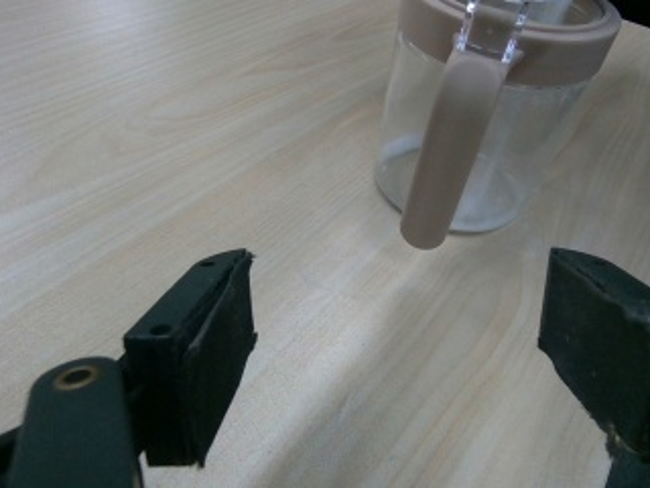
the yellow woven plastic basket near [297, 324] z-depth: Yellow woven plastic basket not visible
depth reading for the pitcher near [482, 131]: 13.0cm
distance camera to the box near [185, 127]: Can't see any box
